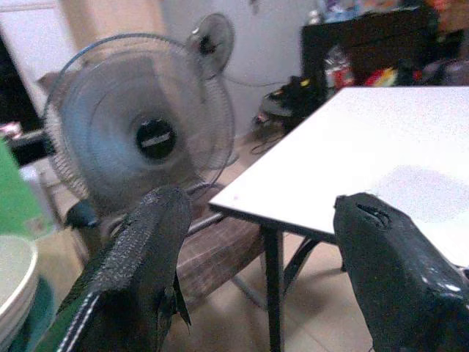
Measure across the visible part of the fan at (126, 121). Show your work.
Physical size ≈ 40.5 cm
Edge pixels: (47, 137), (229, 101)
Size in the image = √((229 - 47)² + (137 - 101)²) = 186 px
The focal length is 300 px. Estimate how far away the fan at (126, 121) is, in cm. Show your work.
Depth = focal length · physical size / size in the image = 300 · 40.5 / 186 = 65.3 cm
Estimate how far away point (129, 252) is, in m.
0.063
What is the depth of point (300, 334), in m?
0.848
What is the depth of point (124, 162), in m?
0.675
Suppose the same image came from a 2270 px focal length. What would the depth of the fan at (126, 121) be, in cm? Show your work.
Depth = focal length · physical size / size in the image = 2270 · 40.5 / 186 = 494.3 cm
